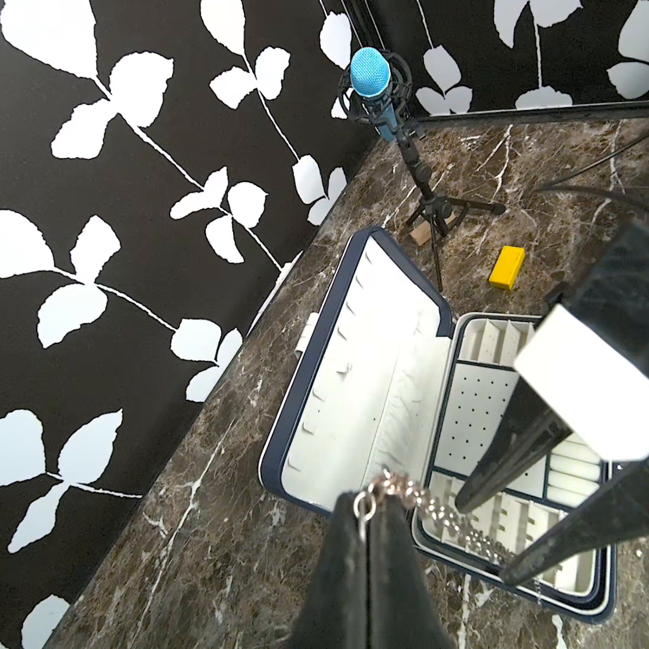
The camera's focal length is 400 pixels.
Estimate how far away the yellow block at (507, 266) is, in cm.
57.7
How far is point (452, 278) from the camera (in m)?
0.598
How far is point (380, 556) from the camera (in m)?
0.072
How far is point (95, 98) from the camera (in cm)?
51.4
